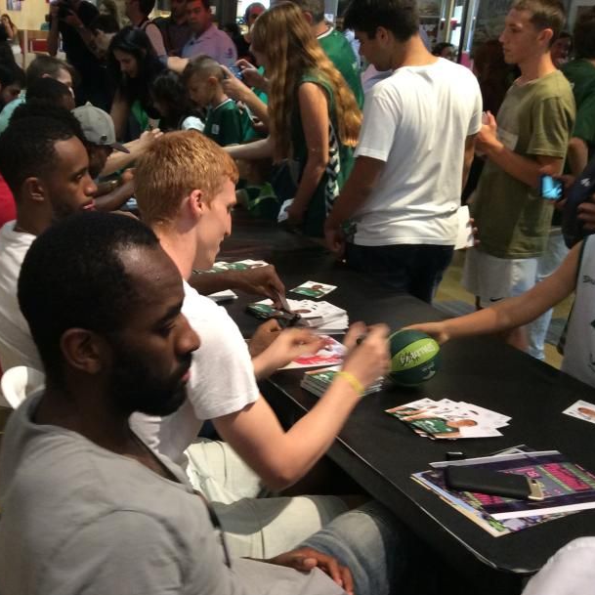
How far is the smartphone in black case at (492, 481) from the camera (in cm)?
144.1
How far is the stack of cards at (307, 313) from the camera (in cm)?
228.5
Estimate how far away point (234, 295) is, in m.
2.729
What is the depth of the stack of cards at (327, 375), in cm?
183.7
